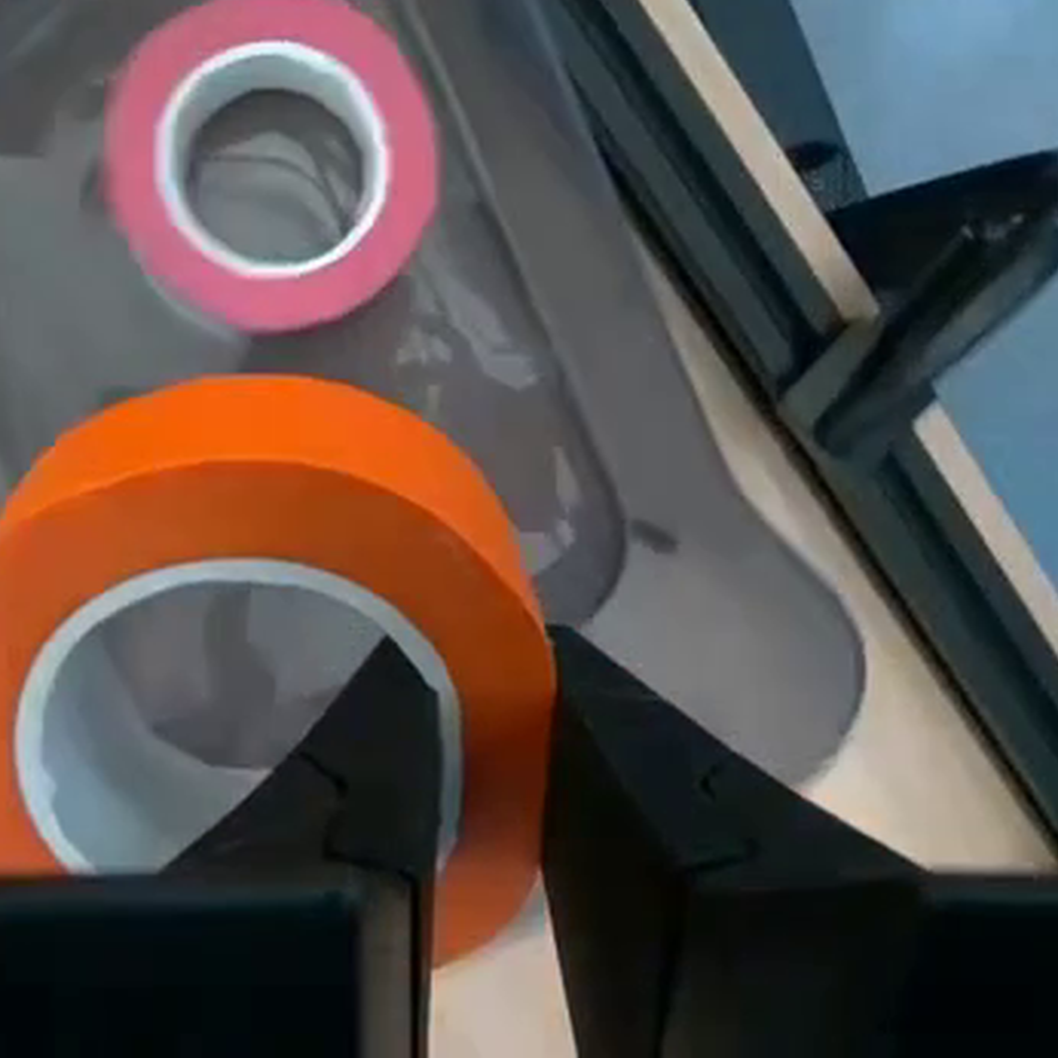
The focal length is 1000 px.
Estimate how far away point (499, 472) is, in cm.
22.6
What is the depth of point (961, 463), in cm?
22.2
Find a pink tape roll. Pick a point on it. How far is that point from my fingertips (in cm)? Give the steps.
Where the fingertips would meet: at (490, 672), depth: about 10.9 cm
Pink tape roll: at (270, 38), depth: about 18.0 cm
Forward = object depth - fingertip depth = 18.0 - 10.9 = 7.1 cm
Right of the fingertips: about -3.3 cm
Down from the fingertips: about -10.3 cm
Distance = sqrt(forward^2 + right^2 + down^2) = sqrt(7.1^2 + (-3.3)^2 + (-10.3)^2) = 12.9 cm
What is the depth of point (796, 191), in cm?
21.1
